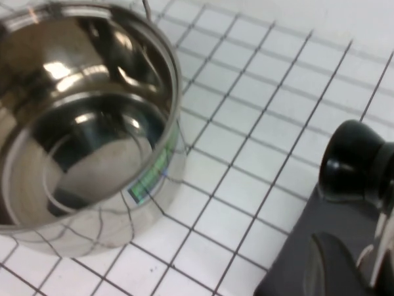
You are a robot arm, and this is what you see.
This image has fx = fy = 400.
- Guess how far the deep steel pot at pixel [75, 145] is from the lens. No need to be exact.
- 437 mm.
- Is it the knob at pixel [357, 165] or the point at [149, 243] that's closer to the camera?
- The knob at pixel [357, 165], by the look of it.
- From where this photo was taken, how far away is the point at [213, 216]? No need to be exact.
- Maybe 390 mm.
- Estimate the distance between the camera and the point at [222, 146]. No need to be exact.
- Depth: 428 mm.
